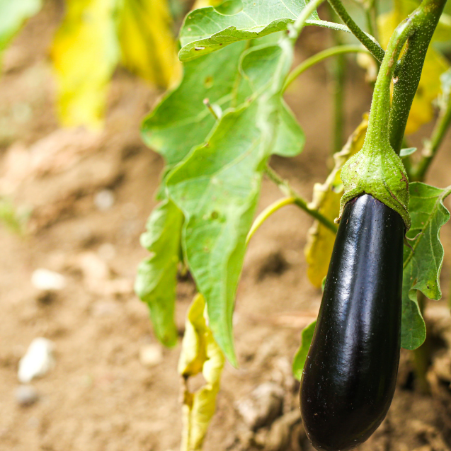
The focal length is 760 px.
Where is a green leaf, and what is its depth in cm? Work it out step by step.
Position in the image: (228, 187)
Edge pixels: (217, 340), (265, 46)
Size in pixels = √((265 - 217)² + (340 - 46)²) = 298 px
Real size ≈ 16.3 cm
Distance from the camera = focal length · real size / size in pixels = 760 · 16.3 / 298 = 41.6 cm
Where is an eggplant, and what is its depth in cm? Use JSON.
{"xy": [357, 330], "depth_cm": 42.6}
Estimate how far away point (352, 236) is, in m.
0.43
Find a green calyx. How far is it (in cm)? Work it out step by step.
Position in the image: (377, 146)
Edge pixels: (376, 198), (403, 21)
Size in pixels = √((403 - 376)² + (198 - 21)²) = 179 px
Real size ≈ 10.0 cm
Distance from the camera = focal length · real size / size in pixels = 760 · 10.0 / 179 = 42.5 cm
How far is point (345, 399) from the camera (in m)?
0.43
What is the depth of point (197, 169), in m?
0.43
